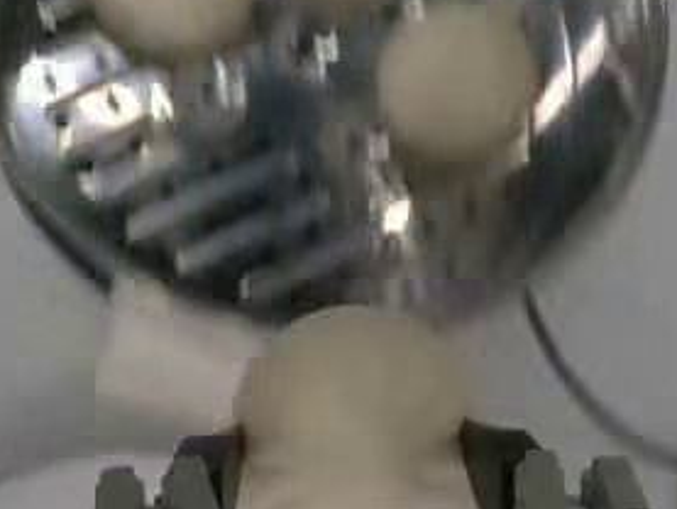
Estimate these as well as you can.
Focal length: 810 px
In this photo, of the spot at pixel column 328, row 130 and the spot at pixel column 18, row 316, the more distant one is the spot at pixel column 18, row 316.
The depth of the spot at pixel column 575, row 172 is 13.8 inches.
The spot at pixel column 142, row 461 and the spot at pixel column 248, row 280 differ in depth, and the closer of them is the spot at pixel column 248, row 280.
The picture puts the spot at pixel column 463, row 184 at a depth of 15.3 inches.
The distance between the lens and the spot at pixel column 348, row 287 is 14.5 inches.
